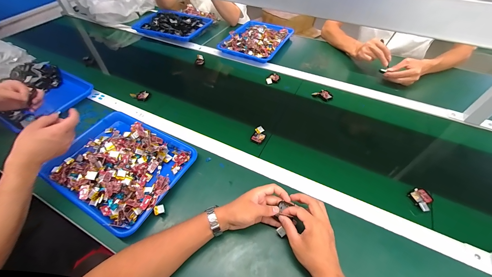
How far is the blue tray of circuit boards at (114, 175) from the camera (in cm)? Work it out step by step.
Opposite edges: (158, 129), (86, 214)
Actual size ≈ 28.5 cm
Size in the image = √((158 − 86)² + (214 − 129)²) = 111 px
Focal length ≈ 210 px
Distance from the camera = focal length × actual size ÷ size in the image = 210 × 28.5 ÷ 111 = 53.9 cm
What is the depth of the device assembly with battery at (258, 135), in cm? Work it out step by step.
Opposite edges: (262, 126), (254, 142)
Actual size ≈ 5.3 cm
Size in the image = √((262 − 254)² + (142 − 126)²) = 18 px
Distance from the camera = focal length × actual size ÷ size in the image = 210 × 5.3 ÷ 18 = 61.8 cm
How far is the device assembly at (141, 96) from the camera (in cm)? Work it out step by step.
Opposite edges: (129, 95), (150, 95)
Actual size ≈ 7.5 cm
Size in the image = 150 − 129 = 21 px
Distance from the camera = focal length × actual size ÷ size in the image = 210 × 7.5 ÷ 21 = 75.0 cm
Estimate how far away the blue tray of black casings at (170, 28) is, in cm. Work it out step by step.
Opposite edges: (131, 27), (212, 21)
Actual size ≈ 40.6 cm
Size in the image = √((212 − 131)² + (27 − 21)²) = 81 px
Distance from the camera = focal length × actual size ÷ size in the image = 210 × 40.6 ÷ 81 = 105.3 cm
